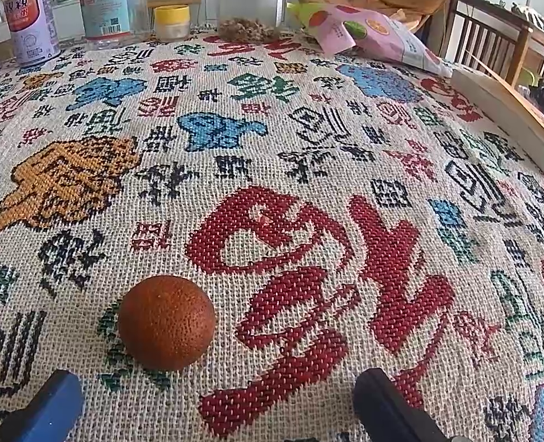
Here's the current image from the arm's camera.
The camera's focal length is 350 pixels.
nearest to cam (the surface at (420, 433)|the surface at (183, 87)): The surface at (420, 433).
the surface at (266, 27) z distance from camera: 39 centimeters.
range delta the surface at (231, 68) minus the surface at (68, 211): 16 centimeters.
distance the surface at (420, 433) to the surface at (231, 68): 33 centimeters.
